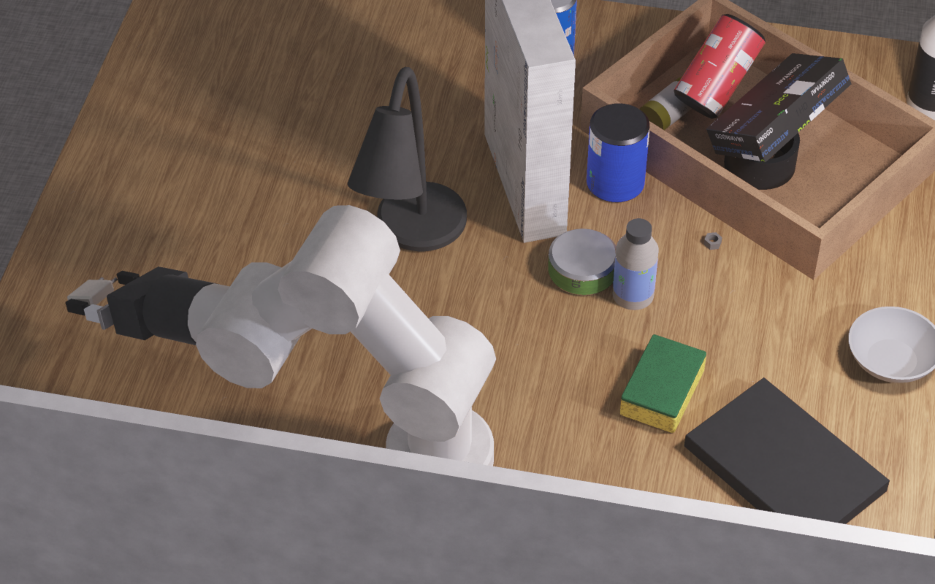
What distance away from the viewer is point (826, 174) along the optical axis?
2574 millimetres

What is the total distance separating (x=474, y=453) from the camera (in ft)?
7.379

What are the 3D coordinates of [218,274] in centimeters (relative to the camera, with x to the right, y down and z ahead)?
(-30.6, -2.1, 247.0)

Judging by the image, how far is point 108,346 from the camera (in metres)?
2.397

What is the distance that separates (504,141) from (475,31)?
1.011 ft

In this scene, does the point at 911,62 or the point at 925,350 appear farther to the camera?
the point at 911,62

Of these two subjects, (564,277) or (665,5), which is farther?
(665,5)

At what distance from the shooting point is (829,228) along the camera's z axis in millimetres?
2415

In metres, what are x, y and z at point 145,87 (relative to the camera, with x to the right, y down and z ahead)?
(-0.429, -0.273, 2.687)

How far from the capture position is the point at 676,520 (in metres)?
2.012

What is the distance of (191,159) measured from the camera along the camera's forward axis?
2.599 m

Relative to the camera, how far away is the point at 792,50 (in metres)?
2.632

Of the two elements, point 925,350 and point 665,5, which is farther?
point 665,5

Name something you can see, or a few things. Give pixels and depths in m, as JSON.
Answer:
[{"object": "nut", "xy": [711, 244], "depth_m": 2.486}, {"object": "bowl", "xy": [893, 344], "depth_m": 2.390}]

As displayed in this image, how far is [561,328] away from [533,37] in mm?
353

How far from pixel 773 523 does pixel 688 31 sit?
90.0 centimetres

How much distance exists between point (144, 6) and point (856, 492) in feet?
3.980

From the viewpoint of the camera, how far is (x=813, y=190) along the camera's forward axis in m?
2.555
